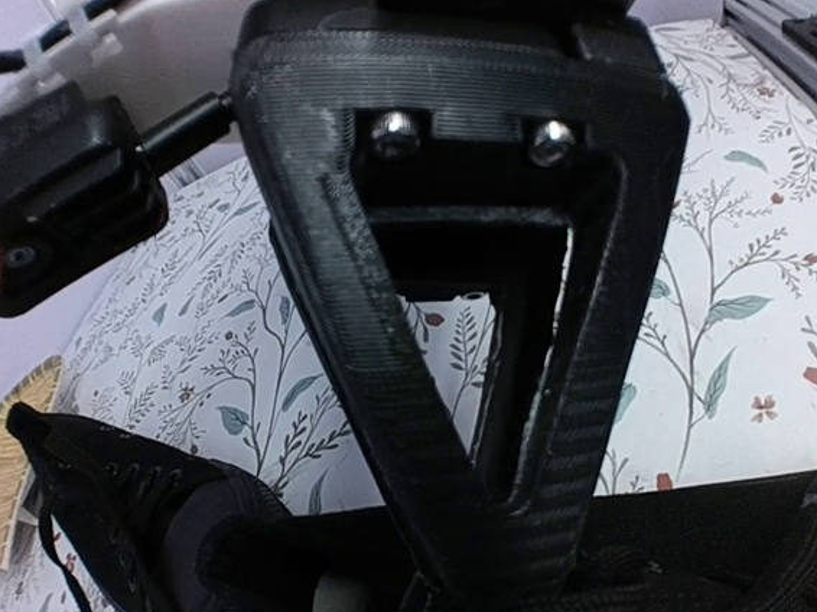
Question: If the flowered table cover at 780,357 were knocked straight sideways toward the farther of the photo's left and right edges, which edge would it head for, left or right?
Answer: Left.

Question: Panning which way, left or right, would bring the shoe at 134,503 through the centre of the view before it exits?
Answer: Left.

